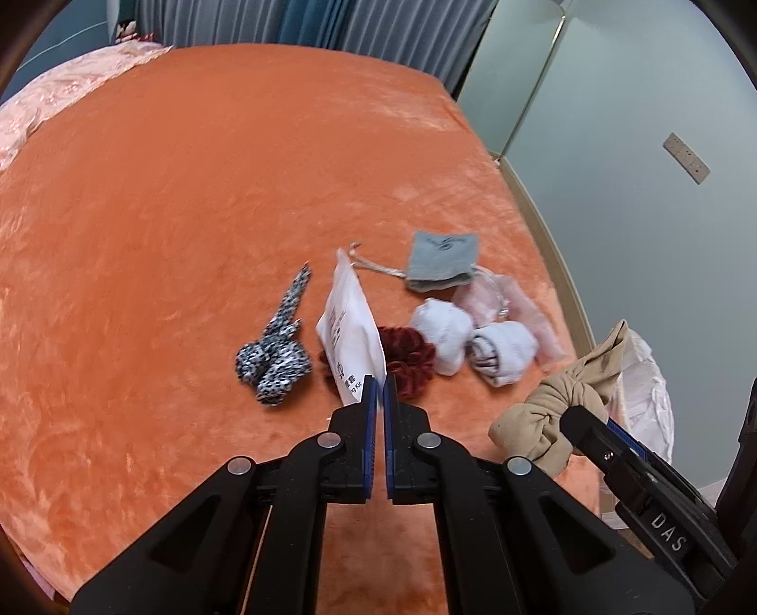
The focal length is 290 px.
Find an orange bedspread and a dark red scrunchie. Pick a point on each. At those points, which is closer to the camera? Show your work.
Orange bedspread: at (161, 214), depth ≈ 24.7 cm
Dark red scrunchie: at (411, 357), depth ≈ 21.0 cm
Comparison: 21.0 < 24.7
Closer: dark red scrunchie
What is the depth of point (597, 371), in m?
0.136
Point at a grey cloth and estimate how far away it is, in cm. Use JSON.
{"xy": [443, 261], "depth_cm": 28.9}
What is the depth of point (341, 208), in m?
0.324
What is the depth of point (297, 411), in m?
0.195
